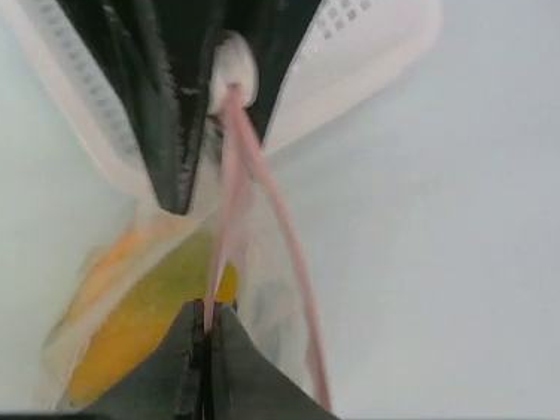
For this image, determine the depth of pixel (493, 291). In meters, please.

0.529

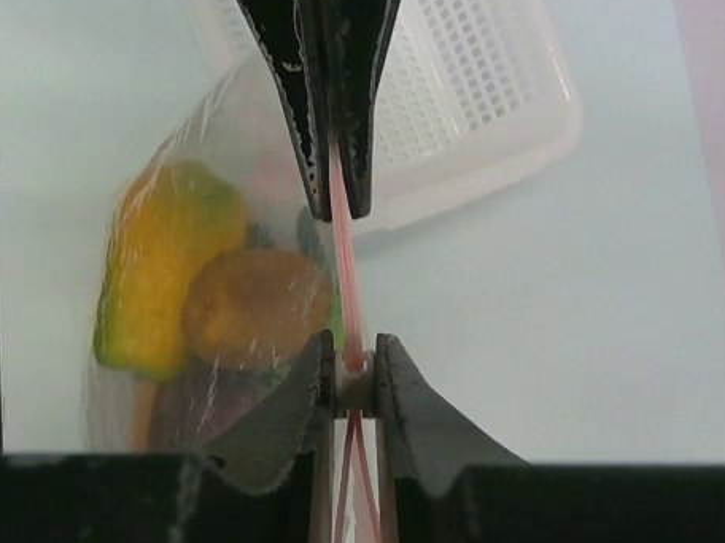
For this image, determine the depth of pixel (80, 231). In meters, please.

0.393

